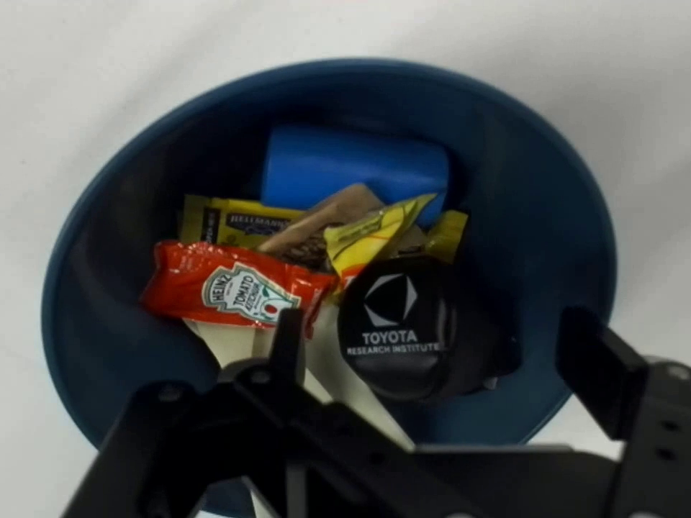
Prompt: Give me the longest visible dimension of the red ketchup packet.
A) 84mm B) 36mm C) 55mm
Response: C

